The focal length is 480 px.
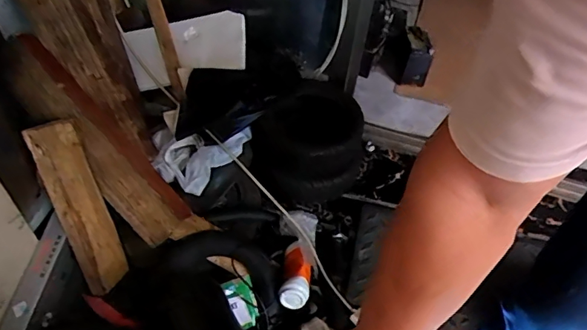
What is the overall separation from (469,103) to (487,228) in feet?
0.359

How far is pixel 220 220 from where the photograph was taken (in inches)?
40.93

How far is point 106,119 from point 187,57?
0.893ft

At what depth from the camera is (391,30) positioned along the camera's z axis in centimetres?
154.6

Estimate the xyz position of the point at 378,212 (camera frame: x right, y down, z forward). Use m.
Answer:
(0.202, 0.113, 1.137)

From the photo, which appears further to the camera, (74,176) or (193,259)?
(193,259)

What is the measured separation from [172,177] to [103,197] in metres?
0.146

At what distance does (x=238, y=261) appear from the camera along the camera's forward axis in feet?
3.272

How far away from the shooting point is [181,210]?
939 mm

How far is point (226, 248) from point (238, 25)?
510mm

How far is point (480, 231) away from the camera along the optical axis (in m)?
0.357

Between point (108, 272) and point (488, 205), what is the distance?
832 mm

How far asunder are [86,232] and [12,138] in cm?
22.5

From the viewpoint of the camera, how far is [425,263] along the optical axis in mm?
374

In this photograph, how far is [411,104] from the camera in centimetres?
140.1

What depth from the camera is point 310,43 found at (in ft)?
3.850

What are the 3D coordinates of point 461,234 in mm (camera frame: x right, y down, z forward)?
(125, 52, 358)

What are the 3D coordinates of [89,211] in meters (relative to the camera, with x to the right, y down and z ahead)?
(-0.391, 0.089, 0.917)

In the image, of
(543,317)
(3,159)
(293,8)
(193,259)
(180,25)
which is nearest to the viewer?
(543,317)

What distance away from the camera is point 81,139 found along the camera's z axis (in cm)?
89.7

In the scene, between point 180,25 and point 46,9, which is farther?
point 180,25

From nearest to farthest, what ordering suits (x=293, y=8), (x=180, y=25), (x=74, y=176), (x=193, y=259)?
(x=74, y=176)
(x=193, y=259)
(x=180, y=25)
(x=293, y=8)
